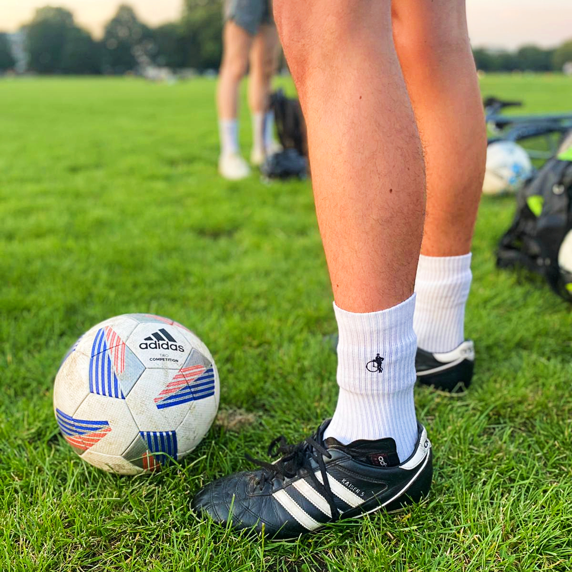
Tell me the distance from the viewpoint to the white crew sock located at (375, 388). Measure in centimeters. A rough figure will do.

100 centimeters

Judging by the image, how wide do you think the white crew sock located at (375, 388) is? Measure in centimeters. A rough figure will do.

9 centimeters

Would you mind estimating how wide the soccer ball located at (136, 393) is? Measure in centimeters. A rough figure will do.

22 centimeters

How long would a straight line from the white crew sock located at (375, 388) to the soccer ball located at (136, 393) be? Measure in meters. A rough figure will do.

0.31 meters

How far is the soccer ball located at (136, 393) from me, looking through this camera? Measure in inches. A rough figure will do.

43 inches

